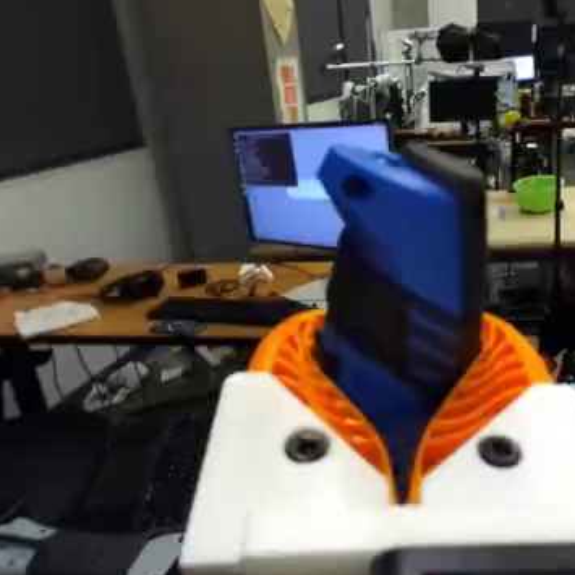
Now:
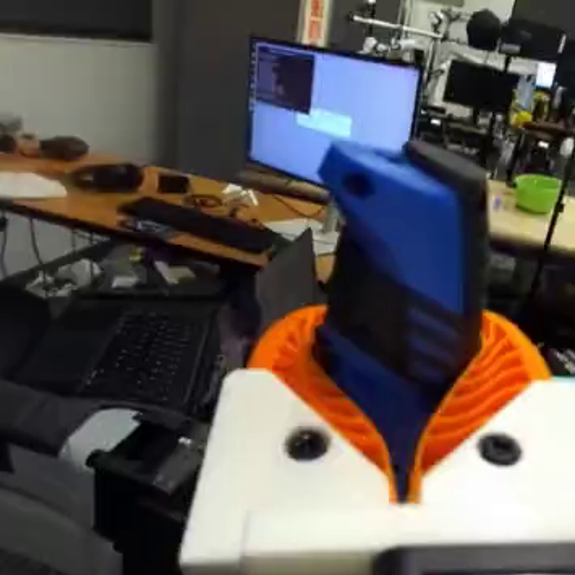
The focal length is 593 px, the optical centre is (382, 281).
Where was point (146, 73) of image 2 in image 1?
[145, 177]
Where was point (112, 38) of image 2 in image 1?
[108, 153]
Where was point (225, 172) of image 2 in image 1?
[238, 253]
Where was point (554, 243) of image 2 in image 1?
[564, 239]
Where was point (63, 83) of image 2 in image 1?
[75, 207]
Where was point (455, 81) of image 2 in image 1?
[437, 101]
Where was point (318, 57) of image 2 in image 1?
[292, 133]
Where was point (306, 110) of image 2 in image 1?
[294, 183]
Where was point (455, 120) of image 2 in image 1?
[446, 138]
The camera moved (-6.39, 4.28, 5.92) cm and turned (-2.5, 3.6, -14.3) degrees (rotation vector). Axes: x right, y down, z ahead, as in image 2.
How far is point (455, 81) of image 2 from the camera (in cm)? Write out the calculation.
In image 1: (437, 101)
Lens distortion: small
With the camera's turn undone = (437, 101) rotated by (2.5, -3.6, 14.3) degrees = (447, 89)
Shift in x = 447 − 455 = -8 px, too small to triangulate
Estimated depth ≈ 546.0 cm
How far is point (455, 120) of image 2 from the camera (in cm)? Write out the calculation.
In image 1: (446, 138)
Lens distortion: small
With the camera's turn undone = (446, 138) rotated by (2.5, -3.6, 14.3) degrees = (446, 127)
Shift in x = 446 − 455 = -9 px, too small to triangulate
Estimated depth ≈ 544.8 cm
